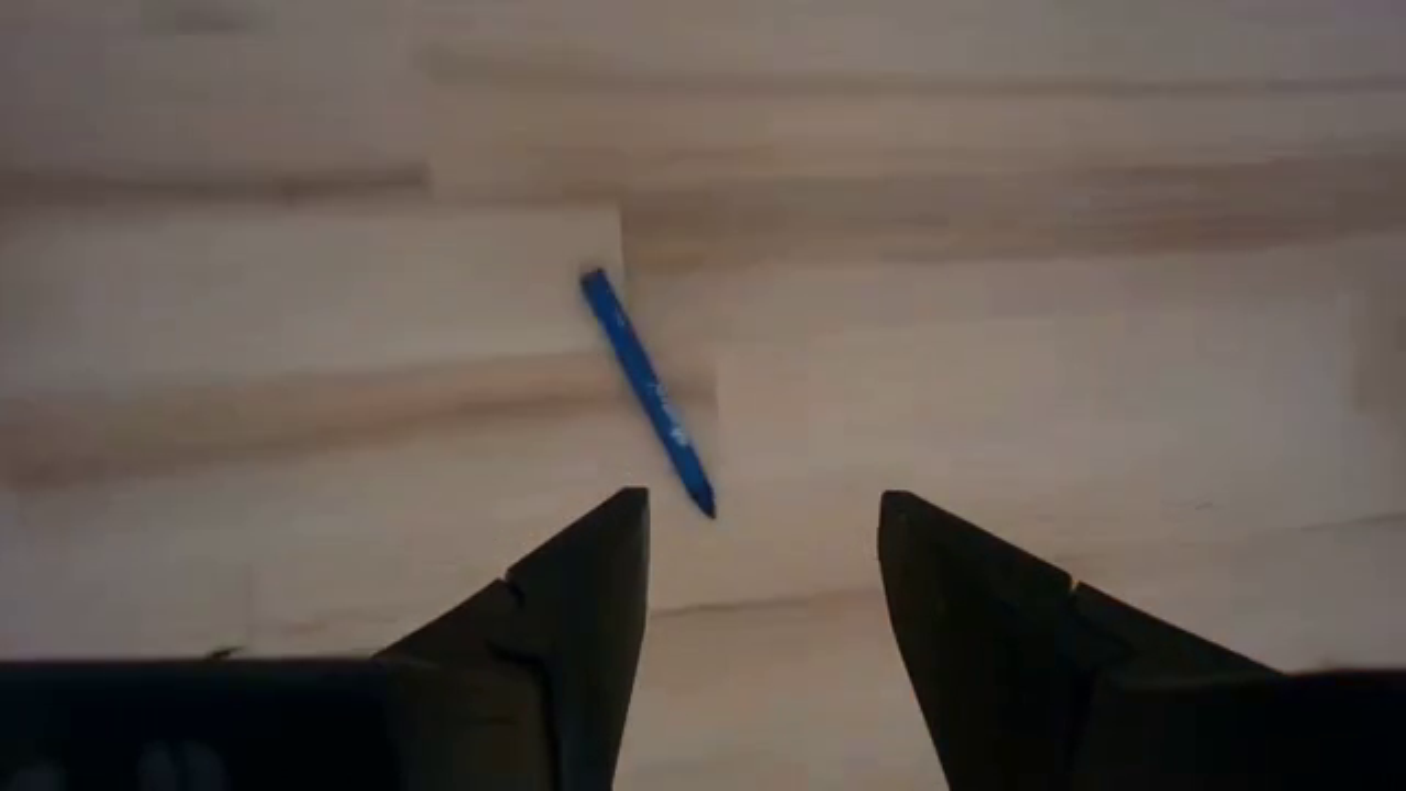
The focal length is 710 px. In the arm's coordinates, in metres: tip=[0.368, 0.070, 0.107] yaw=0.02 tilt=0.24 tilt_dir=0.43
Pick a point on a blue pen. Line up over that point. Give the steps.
Blue pen: at (646, 385)
Spot straight below the gripper: (658, 371)
Offset right in the image ≈ -0.004 m
Offset up in the image ≈ -0.004 m
Image right, in the arm's axes = (cos(yaw), sin(yaw)) = (cos(0.02), sin(0.02)) = (1.000, 0.020)
Image up, in the arm's axes = (-sin(yaw), cos(yaw)) = (-0.020, 1.000)
Move = offset right · image right + offset up · image up = -0.004 · (1.000, 0.020) + (-0.004) · (-0.020, 1.000) = (-0.004, -0.004) m
New position = tip + move = (0.368, 0.070) + (-0.004, -0.004) = (0.364, 0.066) m
Length of the move = √((-0.004)² + (-0.004)²) = 0.006 m
Already lined up (within 0.02 m)? 0.006 < 0.02, so yes
